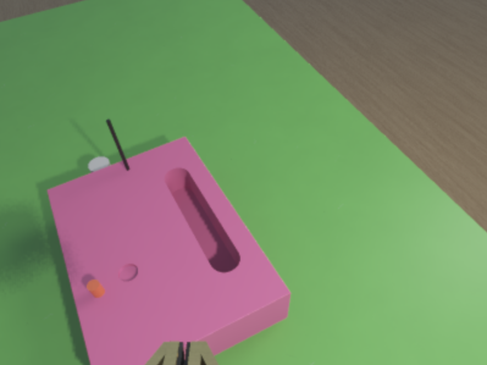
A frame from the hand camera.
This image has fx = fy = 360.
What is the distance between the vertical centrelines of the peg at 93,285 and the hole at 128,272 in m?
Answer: 0.028 m.
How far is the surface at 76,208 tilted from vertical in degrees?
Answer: 90°.
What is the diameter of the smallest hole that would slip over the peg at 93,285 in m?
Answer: 0.010 m.
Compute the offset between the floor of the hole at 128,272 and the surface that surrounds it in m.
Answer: 0.004 m.
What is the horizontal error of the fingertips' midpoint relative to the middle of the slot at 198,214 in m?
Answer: 0.179 m.
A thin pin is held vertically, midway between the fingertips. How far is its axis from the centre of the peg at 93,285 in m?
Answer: 0.146 m.
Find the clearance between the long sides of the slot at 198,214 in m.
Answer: 0.027 m.
